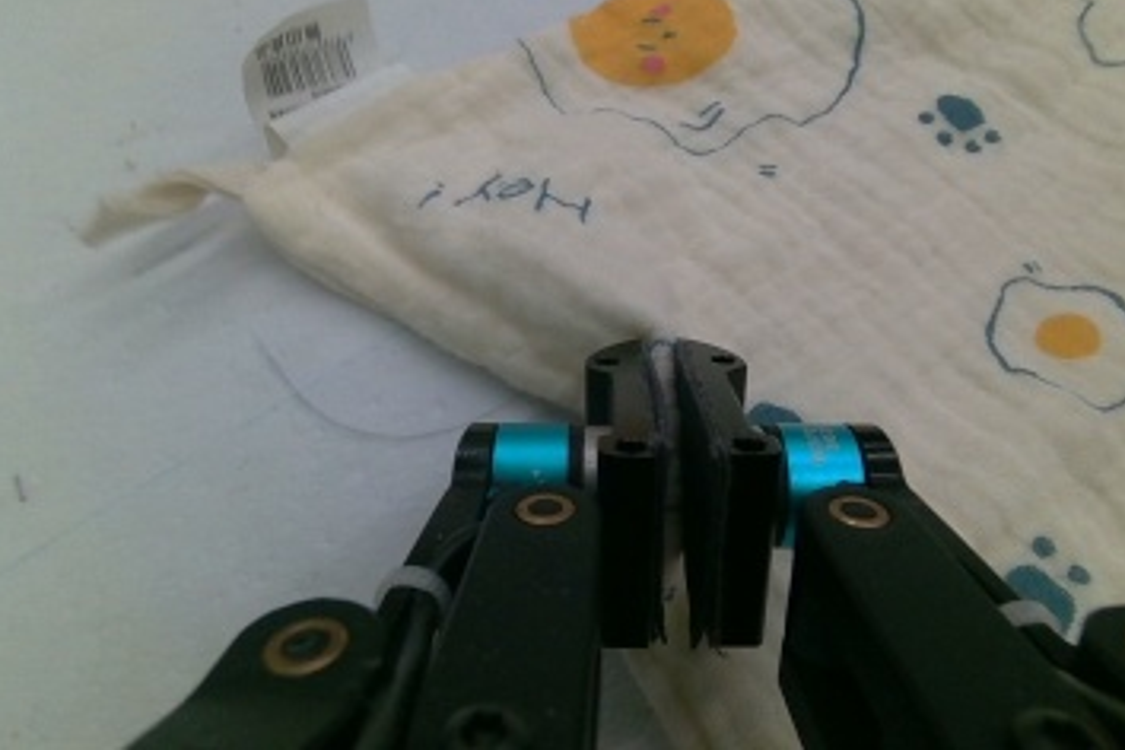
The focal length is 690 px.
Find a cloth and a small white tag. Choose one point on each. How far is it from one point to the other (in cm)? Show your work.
Cloth: at (907, 189), depth ~ 13.8 cm
Small white tag: at (313, 55), depth ~ 12.7 cm
Difference across the image ~ 11.7 cm
Depth difference = 13.8 - 12.7 = 1.1 cm
Total distance = sqrt(difference across the image**2 + depth difference**2) = sqrt(11.7**2 + 1.1**2) = 11.8 cm
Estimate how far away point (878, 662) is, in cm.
5.5
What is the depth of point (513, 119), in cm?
14.7
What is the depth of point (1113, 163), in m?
0.140
